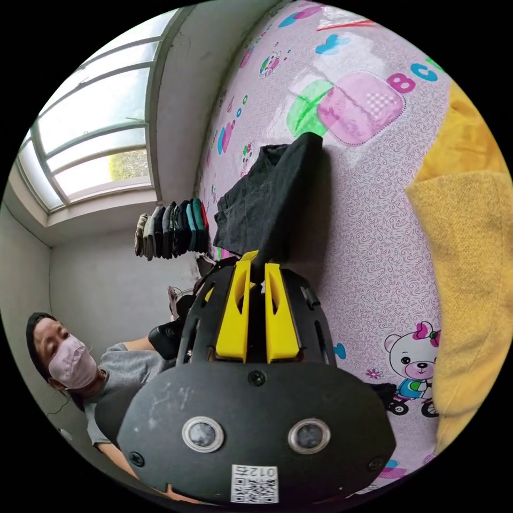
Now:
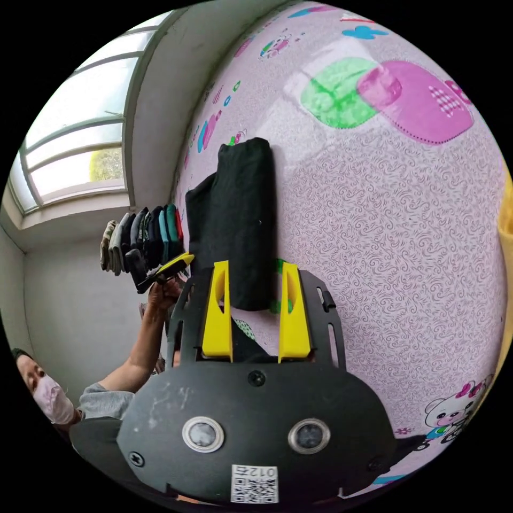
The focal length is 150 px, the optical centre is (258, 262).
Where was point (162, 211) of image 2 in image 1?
[188, 204]
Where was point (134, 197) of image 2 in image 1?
[161, 193]
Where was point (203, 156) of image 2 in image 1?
[223, 158]
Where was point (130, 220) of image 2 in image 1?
[161, 213]
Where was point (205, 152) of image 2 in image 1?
[225, 154]
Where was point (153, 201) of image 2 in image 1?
[179, 195]
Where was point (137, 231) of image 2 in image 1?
[168, 222]
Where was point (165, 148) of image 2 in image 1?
[188, 148]
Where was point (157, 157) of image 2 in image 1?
[181, 157]
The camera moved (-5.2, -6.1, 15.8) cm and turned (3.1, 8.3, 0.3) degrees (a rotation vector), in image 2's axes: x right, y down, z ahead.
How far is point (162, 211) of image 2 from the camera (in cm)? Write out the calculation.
In image 1: (188, 204)
Lens distortion: too large to triangulate
Estimated depth: about 112.9 cm
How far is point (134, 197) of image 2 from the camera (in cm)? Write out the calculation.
In image 1: (161, 193)
Lens distortion: too large to triangulate
Estimated depth: about 140.0 cm
